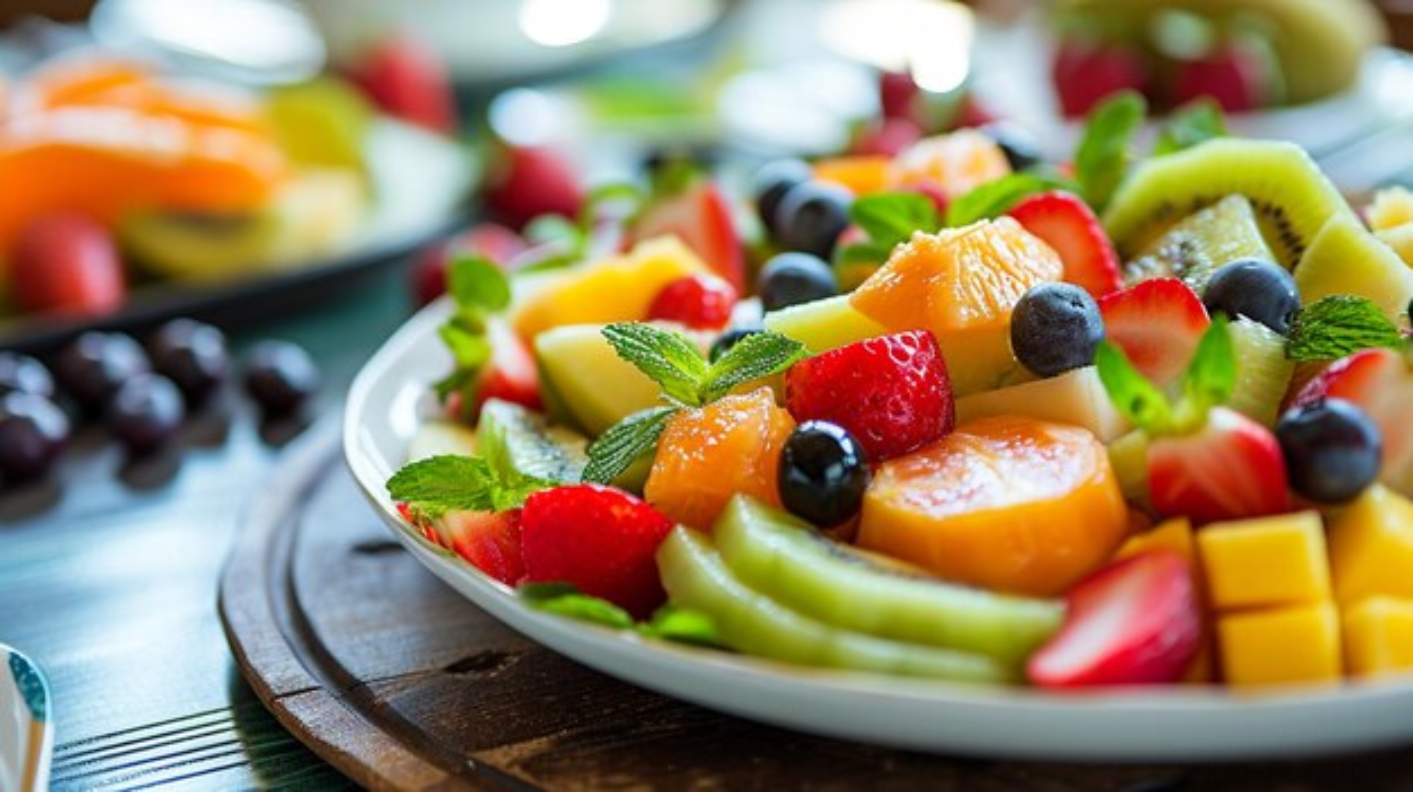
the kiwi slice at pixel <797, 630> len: 57 mm
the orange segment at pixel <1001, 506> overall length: 41 mm
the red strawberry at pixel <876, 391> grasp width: 28 mm
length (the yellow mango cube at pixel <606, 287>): 41 mm
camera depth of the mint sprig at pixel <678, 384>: 443 mm
